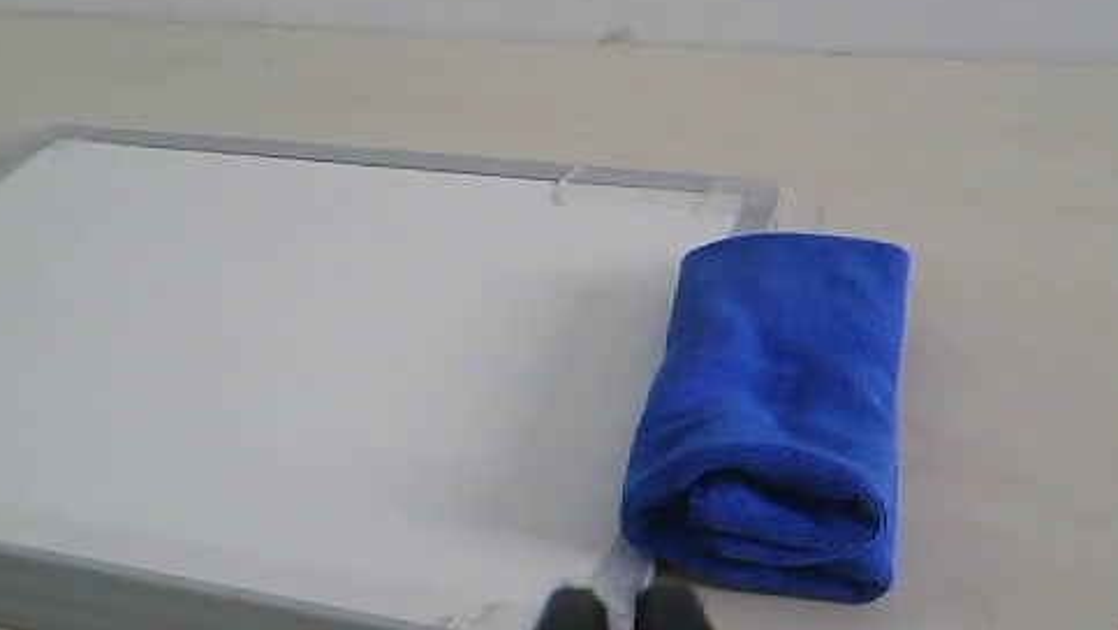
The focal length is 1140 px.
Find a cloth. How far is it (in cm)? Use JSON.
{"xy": [760, 480], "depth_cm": 32.8}
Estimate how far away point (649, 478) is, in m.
0.335
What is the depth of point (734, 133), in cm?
58.4
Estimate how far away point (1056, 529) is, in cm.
35.0
